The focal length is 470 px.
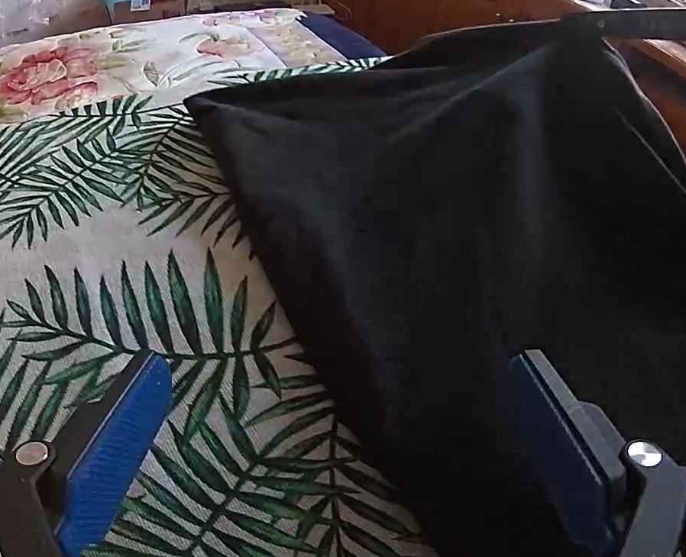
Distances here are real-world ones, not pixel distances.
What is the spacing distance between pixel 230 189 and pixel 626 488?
21.6 cm

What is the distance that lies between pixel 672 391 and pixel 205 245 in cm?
22.3

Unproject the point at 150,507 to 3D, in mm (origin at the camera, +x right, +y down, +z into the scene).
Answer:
(-61, 75, 131)

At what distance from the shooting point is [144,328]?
0.581 ft

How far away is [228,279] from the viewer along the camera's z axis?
20.0 centimetres

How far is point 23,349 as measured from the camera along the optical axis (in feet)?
0.52

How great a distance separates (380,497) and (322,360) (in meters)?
0.06

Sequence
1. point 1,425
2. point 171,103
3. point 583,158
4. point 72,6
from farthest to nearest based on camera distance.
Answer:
point 72,6, point 171,103, point 583,158, point 1,425

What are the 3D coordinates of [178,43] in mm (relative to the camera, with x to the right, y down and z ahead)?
(-402, -565, 995)

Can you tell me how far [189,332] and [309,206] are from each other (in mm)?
82

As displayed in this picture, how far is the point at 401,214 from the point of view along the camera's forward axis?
8.54 inches

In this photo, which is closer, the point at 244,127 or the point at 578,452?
the point at 578,452

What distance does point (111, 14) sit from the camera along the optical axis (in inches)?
53.21

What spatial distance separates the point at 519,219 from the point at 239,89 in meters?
0.19

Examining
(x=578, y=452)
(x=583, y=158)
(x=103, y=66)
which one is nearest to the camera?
(x=578, y=452)

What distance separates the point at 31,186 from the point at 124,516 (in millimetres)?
190

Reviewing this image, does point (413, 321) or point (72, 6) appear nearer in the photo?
point (413, 321)

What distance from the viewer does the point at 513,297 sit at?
0.620 ft

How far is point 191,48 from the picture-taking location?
0.98m

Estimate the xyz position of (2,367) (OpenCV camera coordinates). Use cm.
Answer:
(-13.5, 3.9, 15.1)

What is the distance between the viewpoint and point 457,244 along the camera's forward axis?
0.668 ft

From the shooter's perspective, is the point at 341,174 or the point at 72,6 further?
the point at 72,6

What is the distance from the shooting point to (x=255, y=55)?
0.98m
